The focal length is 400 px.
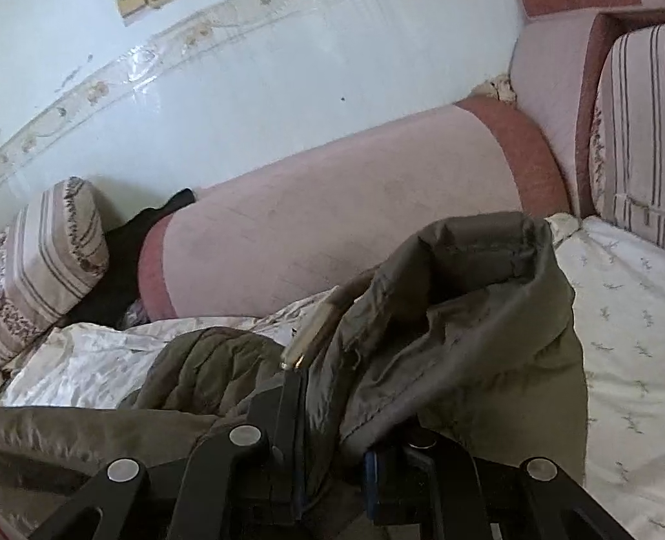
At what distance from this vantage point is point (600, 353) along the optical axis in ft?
1.139

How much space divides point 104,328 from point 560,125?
3.109ft

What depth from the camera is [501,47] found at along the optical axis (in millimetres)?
733

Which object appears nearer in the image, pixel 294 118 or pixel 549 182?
pixel 549 182

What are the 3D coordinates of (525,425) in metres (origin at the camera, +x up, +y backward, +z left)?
(-0.039, -0.086, -0.049)

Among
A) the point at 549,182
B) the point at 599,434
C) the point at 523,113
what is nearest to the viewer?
the point at 599,434

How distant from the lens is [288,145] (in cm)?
85.3

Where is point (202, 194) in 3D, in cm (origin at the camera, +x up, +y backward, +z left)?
(17.3, -87.2, 30.1)

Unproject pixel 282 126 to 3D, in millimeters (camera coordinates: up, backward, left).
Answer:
(319, -835, 111)

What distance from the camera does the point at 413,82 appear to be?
2.573ft

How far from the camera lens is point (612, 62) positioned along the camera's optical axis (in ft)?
1.404

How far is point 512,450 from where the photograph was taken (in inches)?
3.38

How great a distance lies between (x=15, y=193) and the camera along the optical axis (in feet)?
2.972

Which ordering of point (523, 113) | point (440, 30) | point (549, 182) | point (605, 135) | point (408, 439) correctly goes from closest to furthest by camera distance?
point (408, 439) → point (605, 135) → point (549, 182) → point (523, 113) → point (440, 30)

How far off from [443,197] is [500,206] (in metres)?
0.095

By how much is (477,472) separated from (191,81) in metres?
0.926

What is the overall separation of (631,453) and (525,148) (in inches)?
20.08

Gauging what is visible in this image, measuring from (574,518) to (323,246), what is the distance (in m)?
0.582

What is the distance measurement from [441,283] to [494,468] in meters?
0.046

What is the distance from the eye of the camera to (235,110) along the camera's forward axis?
2.688 feet

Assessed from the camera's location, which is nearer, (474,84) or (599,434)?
(599,434)

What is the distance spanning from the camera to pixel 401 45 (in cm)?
74.7

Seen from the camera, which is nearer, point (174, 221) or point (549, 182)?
point (549, 182)
